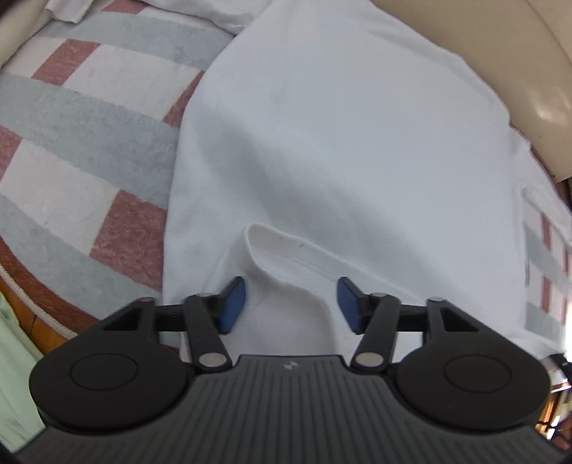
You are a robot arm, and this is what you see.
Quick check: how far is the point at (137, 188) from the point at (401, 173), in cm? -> 22.6 cm
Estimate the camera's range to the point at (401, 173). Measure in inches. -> 9.2 in
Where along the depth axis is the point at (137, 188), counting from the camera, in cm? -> 16.2 cm
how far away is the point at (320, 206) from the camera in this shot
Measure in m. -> 0.190 m
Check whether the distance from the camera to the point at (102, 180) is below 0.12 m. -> No
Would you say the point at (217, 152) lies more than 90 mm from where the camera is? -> Yes
